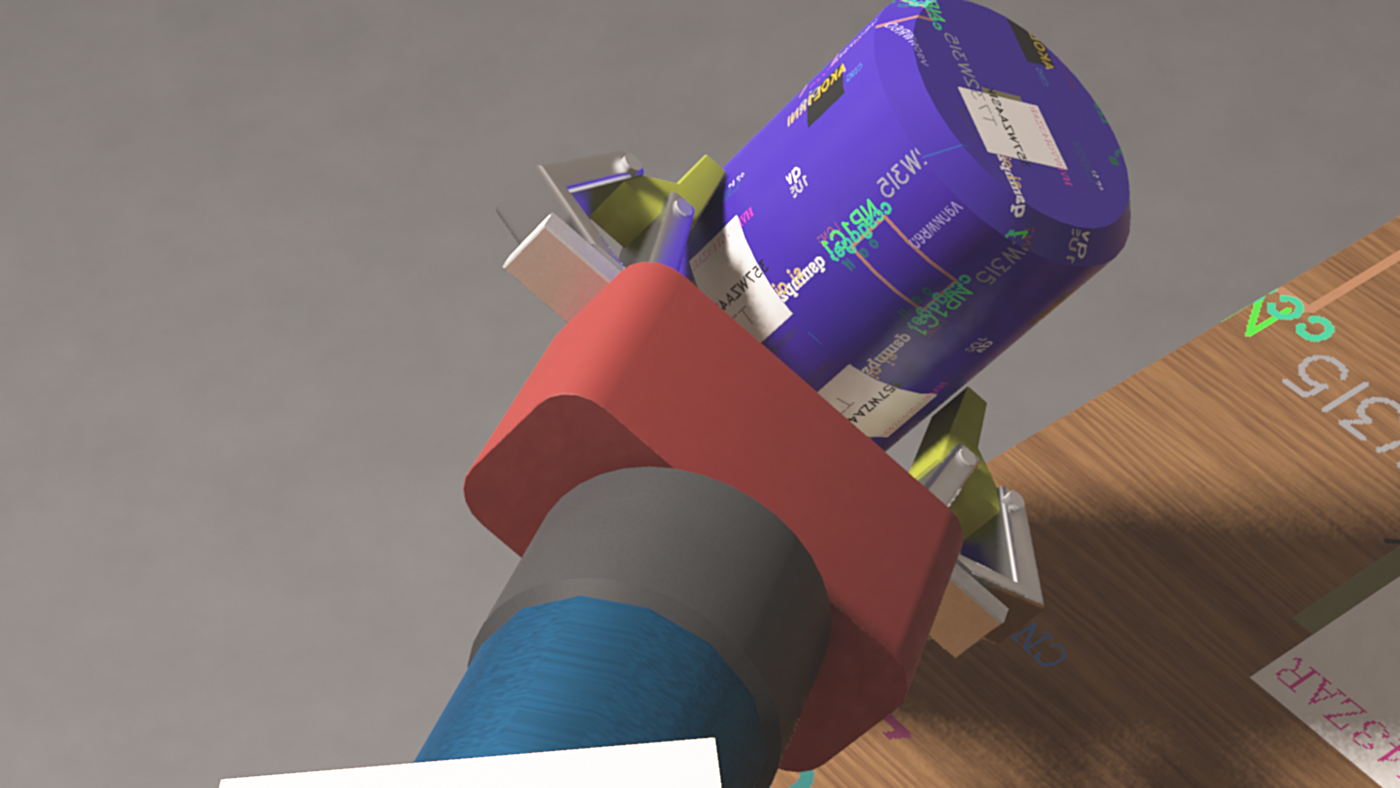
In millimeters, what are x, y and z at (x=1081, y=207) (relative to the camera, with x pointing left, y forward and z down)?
(-83, 623, -41)

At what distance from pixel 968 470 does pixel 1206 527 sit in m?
0.143

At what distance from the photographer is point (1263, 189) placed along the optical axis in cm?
179.1

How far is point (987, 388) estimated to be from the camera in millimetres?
1671

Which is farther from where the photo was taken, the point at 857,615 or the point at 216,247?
the point at 216,247

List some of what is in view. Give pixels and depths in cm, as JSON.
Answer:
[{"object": "jar", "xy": [914, 211], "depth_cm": 61.0}]

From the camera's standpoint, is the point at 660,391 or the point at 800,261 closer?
the point at 660,391

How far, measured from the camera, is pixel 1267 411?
31.15 inches

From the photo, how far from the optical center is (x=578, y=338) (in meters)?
0.575

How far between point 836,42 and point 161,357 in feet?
1.665

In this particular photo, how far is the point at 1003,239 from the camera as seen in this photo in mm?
608

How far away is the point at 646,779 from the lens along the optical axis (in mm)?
464

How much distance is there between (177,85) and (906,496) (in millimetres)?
1390

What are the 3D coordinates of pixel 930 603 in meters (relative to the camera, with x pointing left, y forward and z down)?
(-0.047, 0.583, 0.043)

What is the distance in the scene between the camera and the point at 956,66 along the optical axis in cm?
62.5

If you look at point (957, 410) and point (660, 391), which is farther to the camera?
point (957, 410)

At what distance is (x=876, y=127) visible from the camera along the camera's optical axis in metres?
0.612

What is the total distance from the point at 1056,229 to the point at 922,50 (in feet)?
0.159
